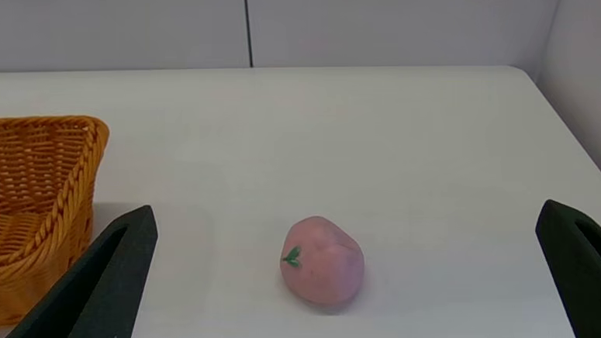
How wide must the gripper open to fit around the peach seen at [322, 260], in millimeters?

56

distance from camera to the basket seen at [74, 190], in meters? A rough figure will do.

0.33

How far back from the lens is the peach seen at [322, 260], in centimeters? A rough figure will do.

31

